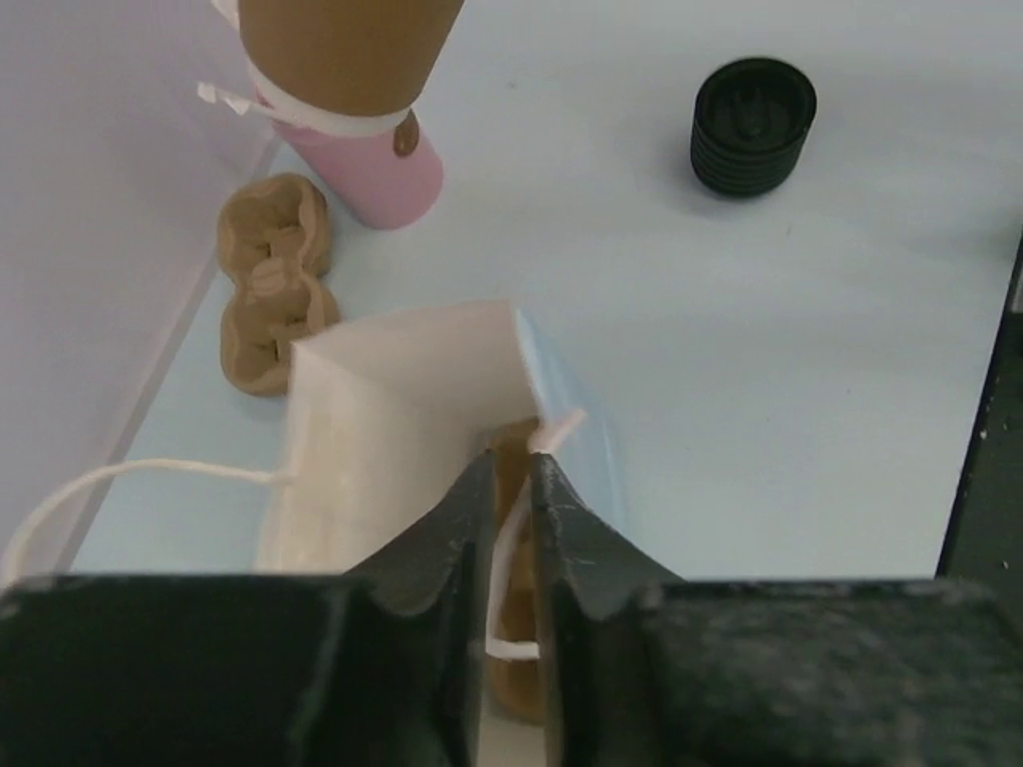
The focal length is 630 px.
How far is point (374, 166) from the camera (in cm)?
53.8
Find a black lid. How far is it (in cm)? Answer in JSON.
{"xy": [755, 112], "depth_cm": 50.0}
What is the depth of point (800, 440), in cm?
47.8
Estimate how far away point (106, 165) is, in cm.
55.6
